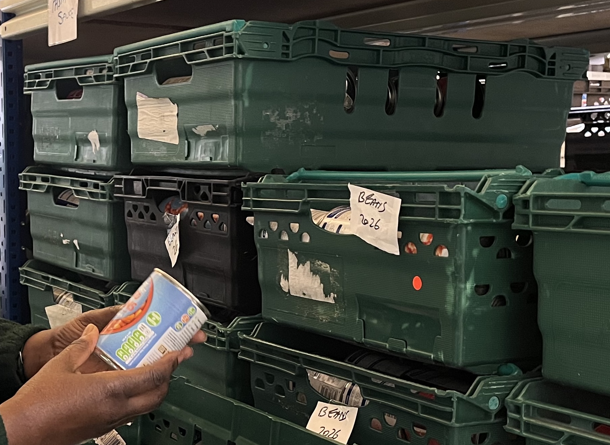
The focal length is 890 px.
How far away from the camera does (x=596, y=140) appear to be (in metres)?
2.56

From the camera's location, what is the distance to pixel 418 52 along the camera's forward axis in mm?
1407

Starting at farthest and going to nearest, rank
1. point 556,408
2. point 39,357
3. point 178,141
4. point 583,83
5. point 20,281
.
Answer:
point 583,83
point 20,281
point 178,141
point 39,357
point 556,408

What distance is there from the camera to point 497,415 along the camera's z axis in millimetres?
1063

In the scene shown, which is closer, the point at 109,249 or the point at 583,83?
the point at 109,249

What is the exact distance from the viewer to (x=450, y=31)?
83.8 inches

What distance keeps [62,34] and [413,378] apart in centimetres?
88

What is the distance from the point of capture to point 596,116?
255 cm

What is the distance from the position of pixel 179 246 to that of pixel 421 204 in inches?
21.4

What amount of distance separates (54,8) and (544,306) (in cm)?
105

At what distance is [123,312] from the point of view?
103 centimetres

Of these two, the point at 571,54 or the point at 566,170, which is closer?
the point at 571,54

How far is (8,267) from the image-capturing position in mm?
2043

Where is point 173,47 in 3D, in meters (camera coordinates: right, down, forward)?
(-0.20, -0.27, 1.37)

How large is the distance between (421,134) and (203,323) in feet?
1.83

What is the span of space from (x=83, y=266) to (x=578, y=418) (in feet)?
3.57

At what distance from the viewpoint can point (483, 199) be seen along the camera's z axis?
3.33 ft

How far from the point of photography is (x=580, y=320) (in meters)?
0.96

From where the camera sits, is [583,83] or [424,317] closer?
[424,317]

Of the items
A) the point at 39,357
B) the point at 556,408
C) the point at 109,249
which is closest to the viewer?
the point at 556,408

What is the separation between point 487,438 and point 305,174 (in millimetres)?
423

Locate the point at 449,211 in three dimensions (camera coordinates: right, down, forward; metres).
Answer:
(0.16, -0.01, 1.03)

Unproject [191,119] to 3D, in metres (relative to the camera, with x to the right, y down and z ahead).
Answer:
(-0.18, -0.16, 1.36)
